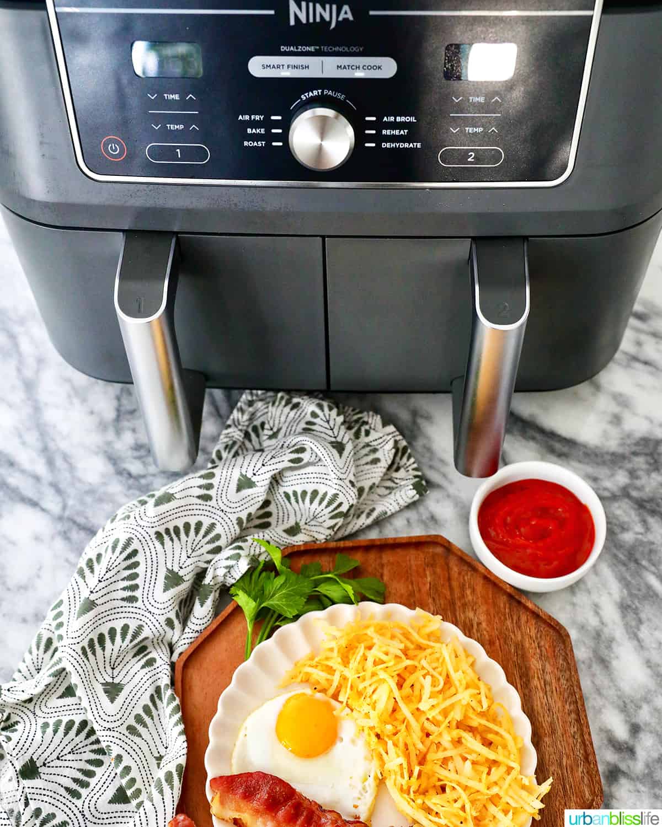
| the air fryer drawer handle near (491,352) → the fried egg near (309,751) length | 9.5 inches |
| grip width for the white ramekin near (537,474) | 3.1 inches |
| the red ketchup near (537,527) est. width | 2.8 inches |
